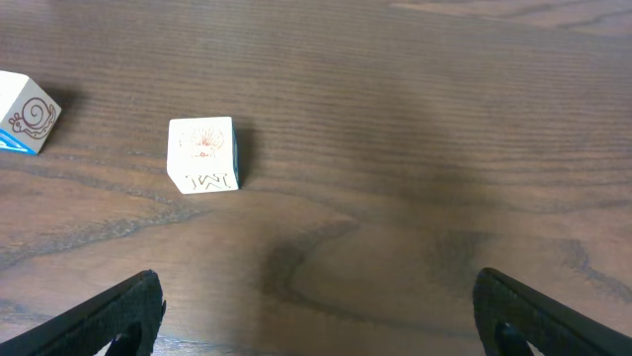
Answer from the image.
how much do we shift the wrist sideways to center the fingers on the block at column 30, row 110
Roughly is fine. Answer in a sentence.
I need to move sideways to line up with the block at column 30, row 110, and the move is 6 inches to the left.
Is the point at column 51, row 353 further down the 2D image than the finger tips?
Yes.
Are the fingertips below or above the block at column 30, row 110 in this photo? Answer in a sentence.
In the photo, the fingertips are below the block at column 30, row 110.
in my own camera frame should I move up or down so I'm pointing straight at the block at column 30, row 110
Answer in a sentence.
In the gripper's camera frame, the direction toward the block at column 30, row 110 is up.
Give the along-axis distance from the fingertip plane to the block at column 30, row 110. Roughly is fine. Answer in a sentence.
The along-axis distance from the fingertips to the block at column 30, row 110 works out to 3 inches.
